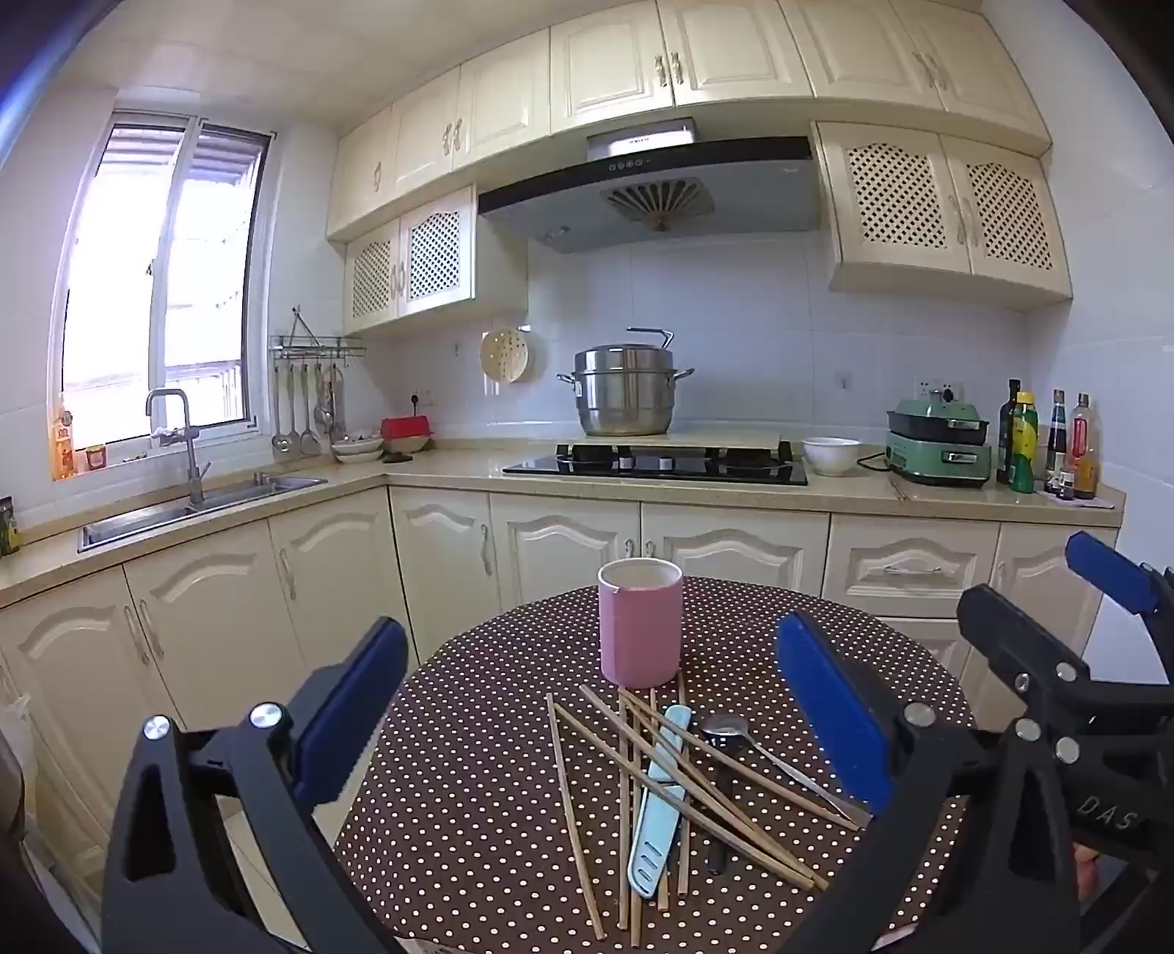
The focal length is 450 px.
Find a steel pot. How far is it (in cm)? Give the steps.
Pixel: (624, 390)
Edge pixels: (577, 414), (673, 366)
Apparent size = √((673 - 577)² + (414 - 366)²) = 107 px
True size ≈ 29.8 cm
Distance from the camera = focal length · true size / apparent size = 450 · 29.8 / 107 = 125.3 cm
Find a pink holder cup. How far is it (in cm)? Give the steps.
Pixel: (640, 621)
Edge pixels: (599, 623), (681, 623)
Apparent size = 681 - 599 = 82 px
True size ≈ 7.8 cm
Distance from the camera = focal length · true size / apparent size = 450 · 7.8 / 82 = 42.8 cm
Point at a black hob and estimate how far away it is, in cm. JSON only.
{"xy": [660, 463], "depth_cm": 107.0}
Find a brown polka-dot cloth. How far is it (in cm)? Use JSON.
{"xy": [469, 792], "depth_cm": 27.6}
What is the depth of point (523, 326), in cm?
168.7
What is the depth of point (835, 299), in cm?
118.9
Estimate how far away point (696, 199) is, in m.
1.094
